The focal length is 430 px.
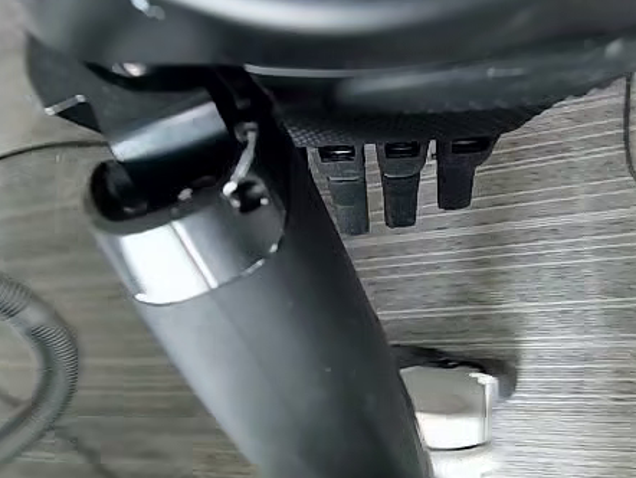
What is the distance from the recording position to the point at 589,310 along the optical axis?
1.749ft

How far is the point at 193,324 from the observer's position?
69 millimetres

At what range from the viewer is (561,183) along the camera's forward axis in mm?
573

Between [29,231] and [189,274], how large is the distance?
112.7cm

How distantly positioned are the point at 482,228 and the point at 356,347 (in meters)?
0.571

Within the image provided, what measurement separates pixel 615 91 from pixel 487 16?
666 millimetres

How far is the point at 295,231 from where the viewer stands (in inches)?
2.74

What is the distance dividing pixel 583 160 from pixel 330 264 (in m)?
0.616

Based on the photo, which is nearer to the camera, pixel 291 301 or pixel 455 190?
pixel 291 301

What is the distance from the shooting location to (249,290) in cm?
6.7

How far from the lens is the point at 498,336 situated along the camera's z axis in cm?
57.2

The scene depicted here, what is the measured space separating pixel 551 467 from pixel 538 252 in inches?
10.99

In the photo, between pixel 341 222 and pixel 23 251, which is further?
pixel 23 251

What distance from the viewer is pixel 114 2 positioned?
0.158 ft

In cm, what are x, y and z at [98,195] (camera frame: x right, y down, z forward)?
(-3.2, -0.6, 6.8)

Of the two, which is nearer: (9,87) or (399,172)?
(399,172)

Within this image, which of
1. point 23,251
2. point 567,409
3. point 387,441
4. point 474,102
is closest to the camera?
point 474,102

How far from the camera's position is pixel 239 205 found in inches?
2.46

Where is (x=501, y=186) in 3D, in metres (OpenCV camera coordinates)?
(0.261, -0.075, 0.606)

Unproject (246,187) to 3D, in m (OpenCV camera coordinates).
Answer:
(-0.010, -0.007, 0.063)

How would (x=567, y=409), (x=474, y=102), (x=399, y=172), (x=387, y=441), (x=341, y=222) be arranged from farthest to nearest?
1. (x=567, y=409)
2. (x=341, y=222)
3. (x=399, y=172)
4. (x=387, y=441)
5. (x=474, y=102)

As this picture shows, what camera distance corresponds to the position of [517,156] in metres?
0.604
